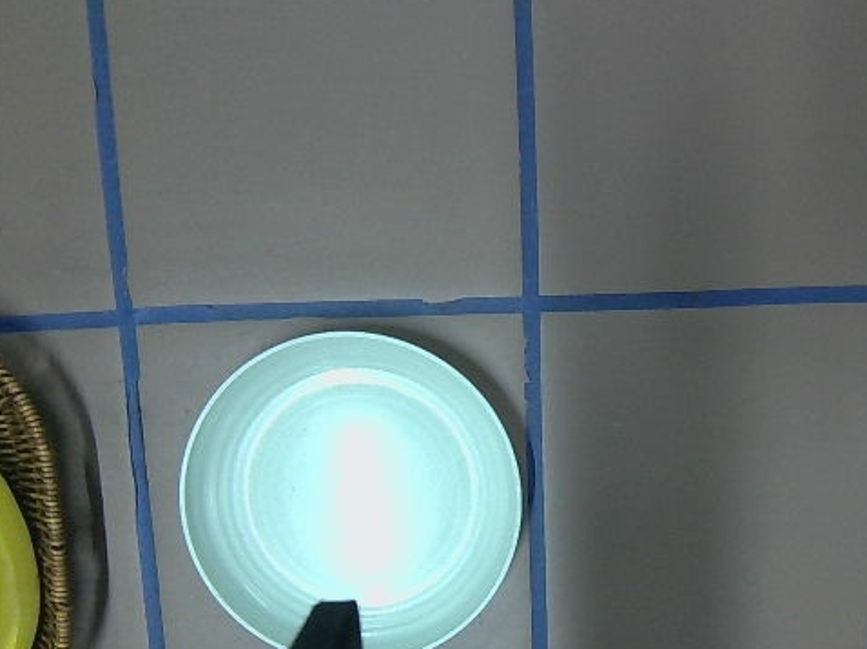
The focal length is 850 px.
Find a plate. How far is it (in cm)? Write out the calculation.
Position in the image: (350, 470)
Edges: (182, 465), (519, 525)
Apparent span = √((519 - 182)² + (525 - 465)²) = 342 px
True span ≈ 19.8 cm
Depth = focal length × true span / apparent span = 850 × 19.8 / 342 = 49.2 cm
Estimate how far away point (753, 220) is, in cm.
49.0
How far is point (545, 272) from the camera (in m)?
0.493
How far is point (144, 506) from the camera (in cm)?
51.0
